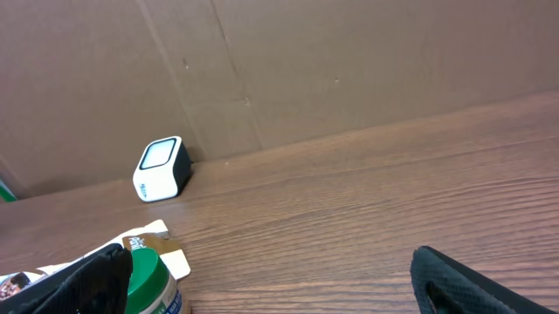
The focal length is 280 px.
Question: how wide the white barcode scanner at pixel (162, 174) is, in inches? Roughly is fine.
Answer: 5 in

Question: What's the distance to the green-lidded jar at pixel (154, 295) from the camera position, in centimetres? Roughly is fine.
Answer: 25 cm

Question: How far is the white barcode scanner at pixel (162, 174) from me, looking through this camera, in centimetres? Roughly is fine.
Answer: 55 cm

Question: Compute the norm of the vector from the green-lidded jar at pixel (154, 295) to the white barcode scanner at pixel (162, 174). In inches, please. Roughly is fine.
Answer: 13 in

